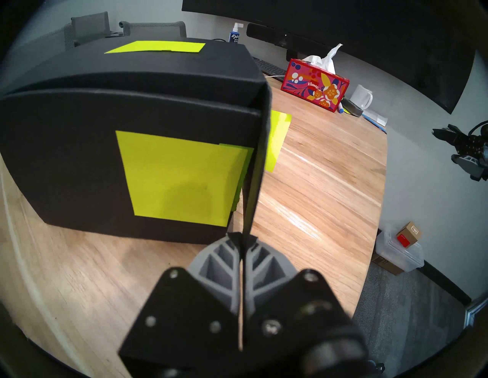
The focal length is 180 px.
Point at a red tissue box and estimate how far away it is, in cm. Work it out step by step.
Pixel: (307, 82)
Endpoints: (307, 100), (321, 68)
Size in the image = sqrt((321 - 307)^2 + (100 - 68)^2) = 35 px
Actual size: about 11.9 cm
Depth = focal length * actual size / size in the image = 180 * 11.9 / 35 = 61.2 cm
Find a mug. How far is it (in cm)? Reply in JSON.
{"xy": [361, 97], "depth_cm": 78.3}
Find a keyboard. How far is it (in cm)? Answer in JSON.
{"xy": [270, 70], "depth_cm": 88.6}
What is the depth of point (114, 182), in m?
0.125
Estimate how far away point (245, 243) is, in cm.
10.8
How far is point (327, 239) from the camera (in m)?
0.243
